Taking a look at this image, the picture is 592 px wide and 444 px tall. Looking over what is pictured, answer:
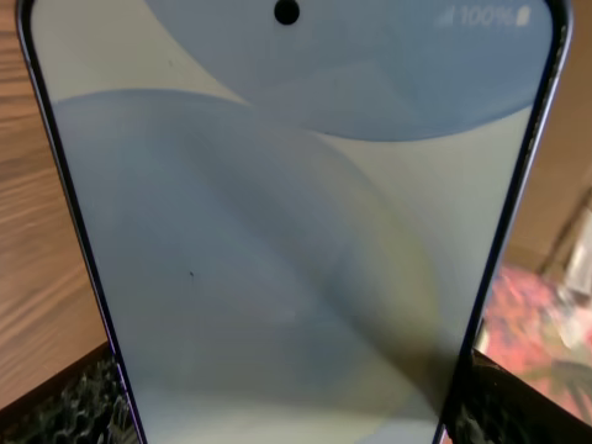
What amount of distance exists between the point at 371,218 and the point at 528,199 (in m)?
0.879

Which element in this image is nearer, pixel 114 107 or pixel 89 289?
pixel 114 107

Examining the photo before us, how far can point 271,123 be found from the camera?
0.063m

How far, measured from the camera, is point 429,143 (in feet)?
0.209

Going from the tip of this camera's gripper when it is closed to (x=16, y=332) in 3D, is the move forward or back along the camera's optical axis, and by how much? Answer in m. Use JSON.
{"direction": "forward", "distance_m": 0.165}

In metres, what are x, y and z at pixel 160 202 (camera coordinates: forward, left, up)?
(0.070, 0.024, 0.003)

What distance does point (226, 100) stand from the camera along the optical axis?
62 mm

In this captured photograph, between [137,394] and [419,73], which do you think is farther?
[137,394]

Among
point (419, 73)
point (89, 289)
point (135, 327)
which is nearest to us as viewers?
point (419, 73)

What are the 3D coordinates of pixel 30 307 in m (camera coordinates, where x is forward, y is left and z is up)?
(0.262, 0.176, -0.057)

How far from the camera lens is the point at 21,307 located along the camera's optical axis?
0.842ft

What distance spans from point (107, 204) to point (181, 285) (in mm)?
20

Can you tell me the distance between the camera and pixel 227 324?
0.082 m

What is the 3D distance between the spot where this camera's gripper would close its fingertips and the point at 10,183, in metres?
0.209

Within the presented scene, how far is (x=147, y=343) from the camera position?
0.084 meters

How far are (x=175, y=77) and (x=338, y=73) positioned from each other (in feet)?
0.080

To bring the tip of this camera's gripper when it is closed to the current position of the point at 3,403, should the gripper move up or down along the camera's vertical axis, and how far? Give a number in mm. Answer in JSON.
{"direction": "down", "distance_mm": 91}

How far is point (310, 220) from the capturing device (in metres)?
0.071

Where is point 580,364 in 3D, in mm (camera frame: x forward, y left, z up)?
(930, -667, -334)

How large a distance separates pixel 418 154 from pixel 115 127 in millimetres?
49

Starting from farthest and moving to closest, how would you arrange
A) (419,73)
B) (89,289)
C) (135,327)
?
(89,289)
(135,327)
(419,73)

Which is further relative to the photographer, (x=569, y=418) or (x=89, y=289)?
(x=89, y=289)

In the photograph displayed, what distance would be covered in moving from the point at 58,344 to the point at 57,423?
0.276 meters

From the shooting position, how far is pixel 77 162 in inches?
2.63

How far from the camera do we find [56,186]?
24.7 cm

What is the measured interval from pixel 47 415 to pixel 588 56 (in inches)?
34.15

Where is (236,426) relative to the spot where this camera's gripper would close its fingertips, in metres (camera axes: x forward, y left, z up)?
(0.002, 0.014, -0.016)
